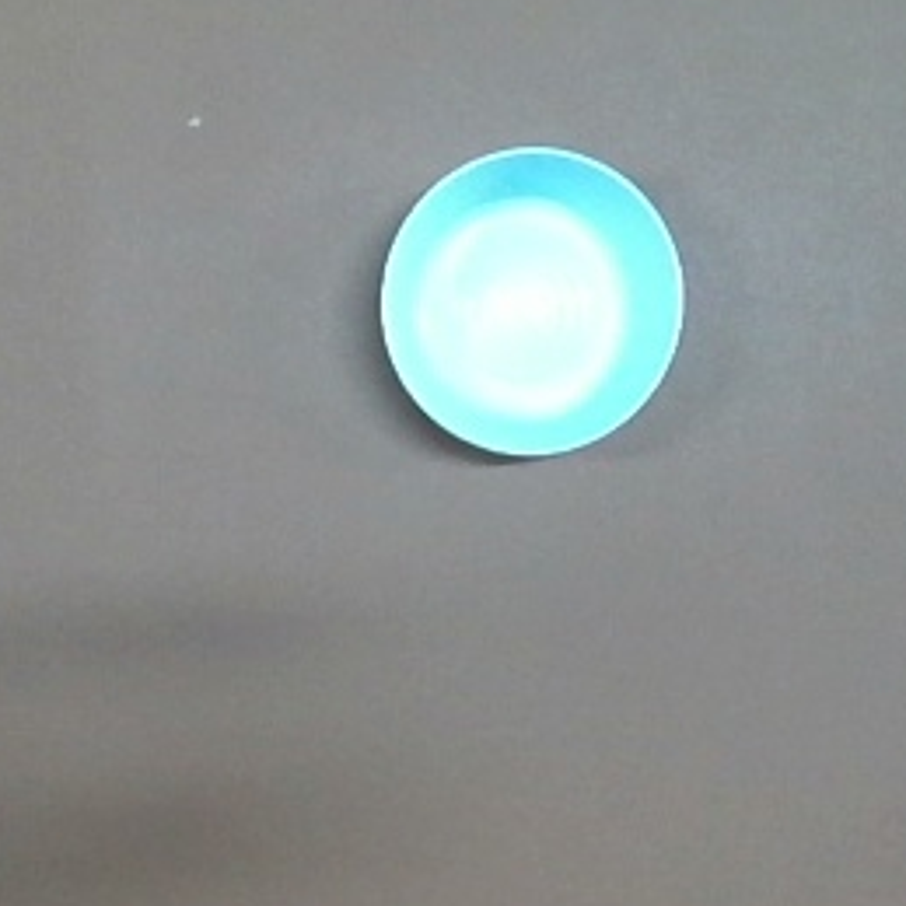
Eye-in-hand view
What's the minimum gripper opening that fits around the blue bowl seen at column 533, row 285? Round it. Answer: 12 cm
